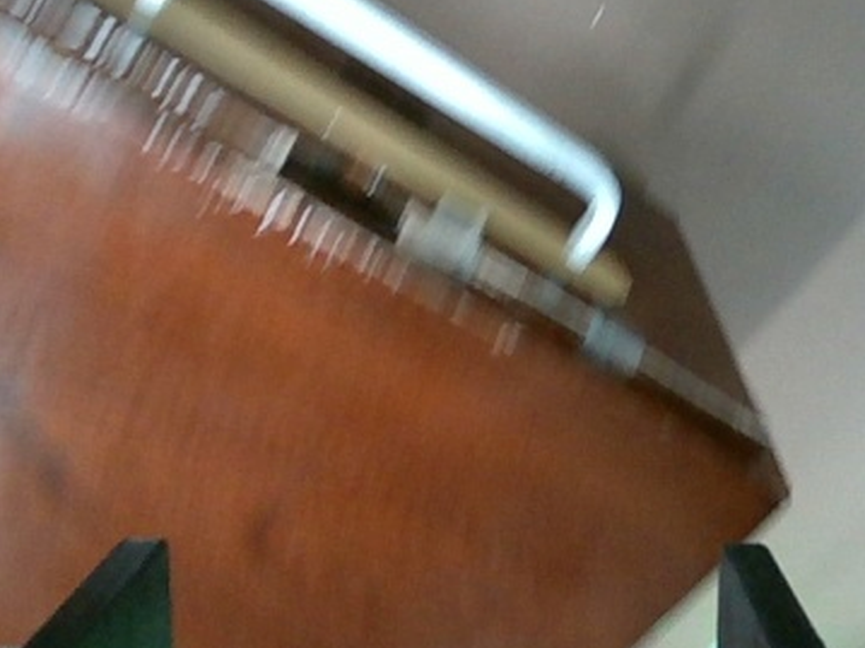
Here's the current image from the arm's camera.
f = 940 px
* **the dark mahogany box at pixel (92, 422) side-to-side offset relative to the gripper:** Left: 114 mm.
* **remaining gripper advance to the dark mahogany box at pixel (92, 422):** 114 mm.
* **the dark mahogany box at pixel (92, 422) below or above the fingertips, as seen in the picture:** Above.
